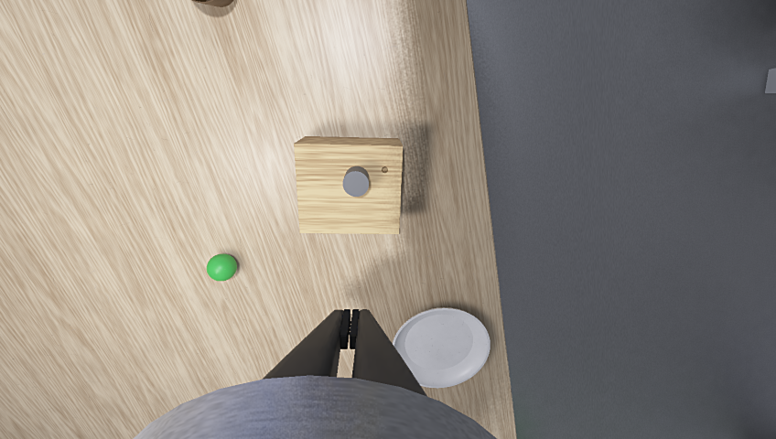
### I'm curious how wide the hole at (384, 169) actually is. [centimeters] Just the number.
0.8

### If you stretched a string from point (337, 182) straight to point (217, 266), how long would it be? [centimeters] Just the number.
21.9

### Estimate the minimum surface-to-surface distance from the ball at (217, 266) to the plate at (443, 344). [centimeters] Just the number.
26.2

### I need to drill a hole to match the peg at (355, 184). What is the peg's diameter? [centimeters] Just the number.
2.9

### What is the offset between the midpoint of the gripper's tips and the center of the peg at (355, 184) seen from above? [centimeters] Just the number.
2.3

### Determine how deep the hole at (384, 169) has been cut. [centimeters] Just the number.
1.0

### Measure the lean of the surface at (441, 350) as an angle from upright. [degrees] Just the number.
90

